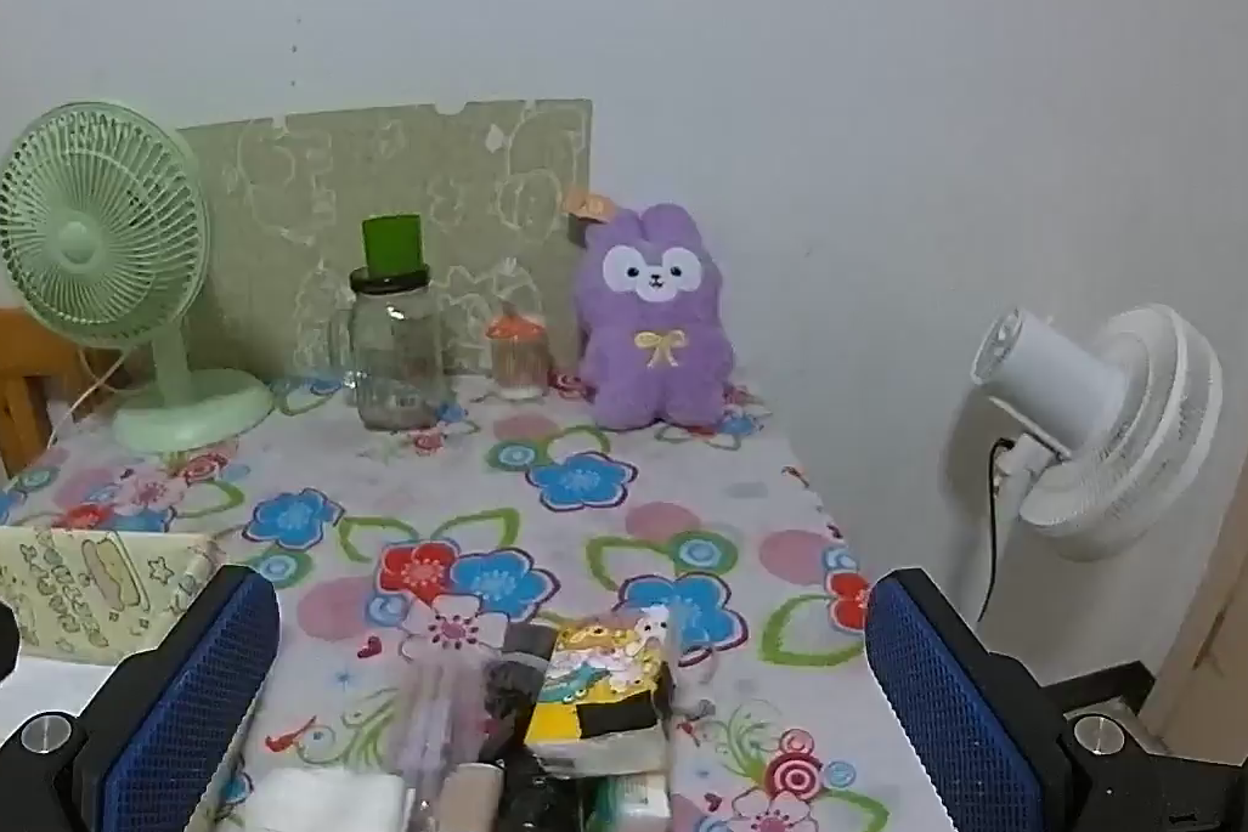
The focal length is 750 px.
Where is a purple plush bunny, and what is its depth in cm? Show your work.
Pixel: (647, 282)
Endpoints: (581, 322), (718, 313)
Size in pixels = sqrt((718 - 581)**2 + (322 - 313)**2) = 137 px
Actual size ~ 12.5 cm
Distance = focal length * actual size / size in pixels = 750 * 12.5 / 137 = 68.4 cm
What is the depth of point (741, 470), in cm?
57.9
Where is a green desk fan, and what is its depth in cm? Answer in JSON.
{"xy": [100, 199], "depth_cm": 49.6}
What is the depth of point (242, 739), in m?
0.318
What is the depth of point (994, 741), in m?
0.067
